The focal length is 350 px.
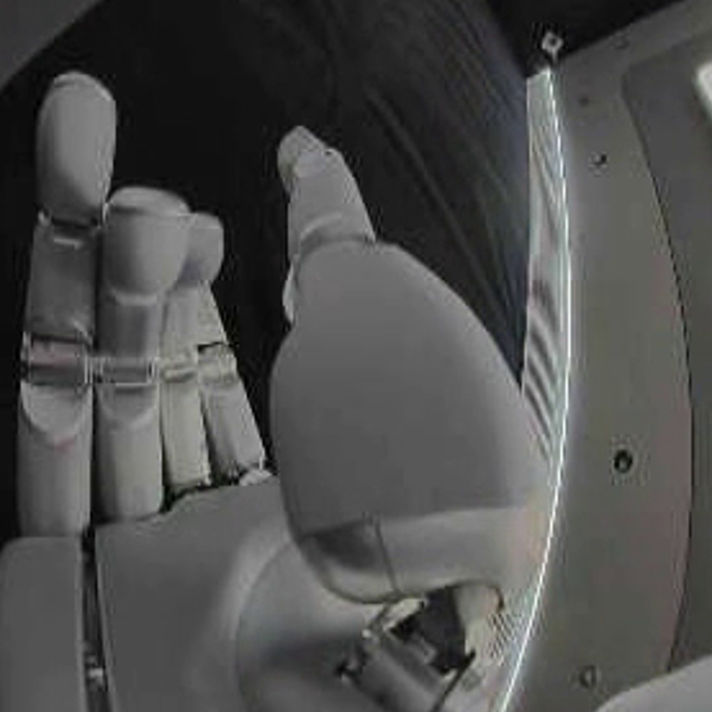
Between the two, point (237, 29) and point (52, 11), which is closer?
point (52, 11)

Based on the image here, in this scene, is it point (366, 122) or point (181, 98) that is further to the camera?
point (366, 122)

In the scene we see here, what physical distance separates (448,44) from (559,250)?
113.1cm

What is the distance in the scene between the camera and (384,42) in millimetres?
989

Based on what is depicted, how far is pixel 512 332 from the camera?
1.617m

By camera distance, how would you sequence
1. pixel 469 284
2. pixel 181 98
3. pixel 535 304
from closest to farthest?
pixel 181 98, pixel 469 284, pixel 535 304

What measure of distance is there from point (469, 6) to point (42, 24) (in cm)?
232.7

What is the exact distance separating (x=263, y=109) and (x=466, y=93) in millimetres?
1209

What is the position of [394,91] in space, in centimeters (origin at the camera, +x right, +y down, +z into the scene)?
(15.9, -68.6, 101.0)

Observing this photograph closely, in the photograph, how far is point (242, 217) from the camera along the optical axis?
608mm

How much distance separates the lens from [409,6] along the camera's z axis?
1.137 metres

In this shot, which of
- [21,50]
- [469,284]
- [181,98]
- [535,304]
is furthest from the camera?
[535,304]

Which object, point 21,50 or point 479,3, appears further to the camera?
point 479,3

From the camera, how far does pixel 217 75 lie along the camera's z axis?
55.1 centimetres

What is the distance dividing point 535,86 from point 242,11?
267.8cm

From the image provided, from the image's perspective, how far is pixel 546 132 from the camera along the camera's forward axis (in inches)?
84.46

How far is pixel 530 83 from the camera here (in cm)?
231.6

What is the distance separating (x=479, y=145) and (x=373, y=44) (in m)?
0.727

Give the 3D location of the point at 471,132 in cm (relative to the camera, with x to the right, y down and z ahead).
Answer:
(56.4, -77.8, 141.7)

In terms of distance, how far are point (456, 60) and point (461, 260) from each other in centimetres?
83.9

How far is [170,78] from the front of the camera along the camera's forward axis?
0.474 meters

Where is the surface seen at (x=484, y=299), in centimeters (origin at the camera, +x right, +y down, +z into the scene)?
(53.0, -16.8, 138.6)

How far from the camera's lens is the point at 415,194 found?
1056 mm
